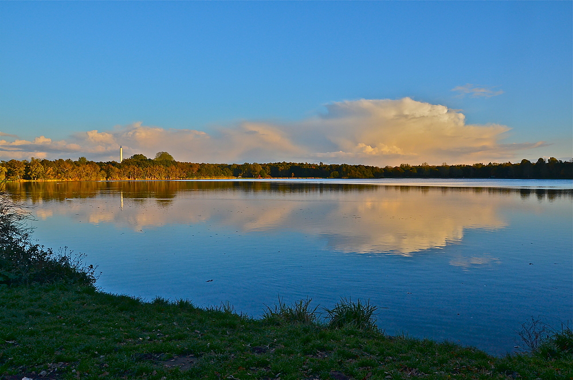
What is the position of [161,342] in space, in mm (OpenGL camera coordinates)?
(-2226, -2715, -6645)

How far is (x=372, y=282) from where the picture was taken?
38.8 ft

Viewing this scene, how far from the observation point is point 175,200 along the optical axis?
46812 mm

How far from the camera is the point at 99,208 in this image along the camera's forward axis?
117 ft

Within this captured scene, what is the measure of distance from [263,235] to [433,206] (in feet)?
76.7

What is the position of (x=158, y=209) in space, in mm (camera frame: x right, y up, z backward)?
(-11919, -1786, -34781)

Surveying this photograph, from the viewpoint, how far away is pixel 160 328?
7512mm

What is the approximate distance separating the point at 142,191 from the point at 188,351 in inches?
2668

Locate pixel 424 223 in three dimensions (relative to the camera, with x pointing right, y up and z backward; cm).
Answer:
(925, -224, -2498)

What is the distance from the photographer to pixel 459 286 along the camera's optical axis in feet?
37.3

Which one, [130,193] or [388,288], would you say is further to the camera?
[130,193]

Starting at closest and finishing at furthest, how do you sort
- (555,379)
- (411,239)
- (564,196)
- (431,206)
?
(555,379) < (411,239) < (431,206) < (564,196)

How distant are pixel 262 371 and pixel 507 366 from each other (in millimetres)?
3877

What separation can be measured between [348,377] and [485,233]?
60.9 ft

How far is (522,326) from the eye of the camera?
8422 millimetres

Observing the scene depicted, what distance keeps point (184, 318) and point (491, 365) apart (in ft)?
19.4

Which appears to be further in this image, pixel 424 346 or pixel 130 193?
pixel 130 193

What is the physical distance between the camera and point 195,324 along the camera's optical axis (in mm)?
7785

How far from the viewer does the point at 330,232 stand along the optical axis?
21.7 m

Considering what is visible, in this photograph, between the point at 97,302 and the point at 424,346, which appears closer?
the point at 424,346

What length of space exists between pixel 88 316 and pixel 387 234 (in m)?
16.3

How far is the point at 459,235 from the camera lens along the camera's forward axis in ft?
66.9

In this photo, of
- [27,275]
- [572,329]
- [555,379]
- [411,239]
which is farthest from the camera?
[411,239]
